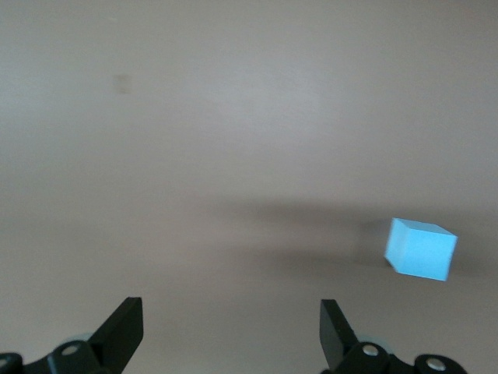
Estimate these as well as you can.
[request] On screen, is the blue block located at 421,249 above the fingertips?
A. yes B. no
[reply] A.
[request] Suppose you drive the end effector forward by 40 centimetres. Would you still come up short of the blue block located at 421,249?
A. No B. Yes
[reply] A.
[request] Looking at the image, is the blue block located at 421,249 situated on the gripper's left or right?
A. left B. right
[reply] B.
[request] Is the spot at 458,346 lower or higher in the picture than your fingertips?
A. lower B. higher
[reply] A.
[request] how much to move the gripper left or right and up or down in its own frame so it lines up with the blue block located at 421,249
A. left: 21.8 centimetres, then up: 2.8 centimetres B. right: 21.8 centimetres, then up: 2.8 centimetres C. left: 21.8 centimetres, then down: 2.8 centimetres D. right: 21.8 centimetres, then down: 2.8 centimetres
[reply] D.
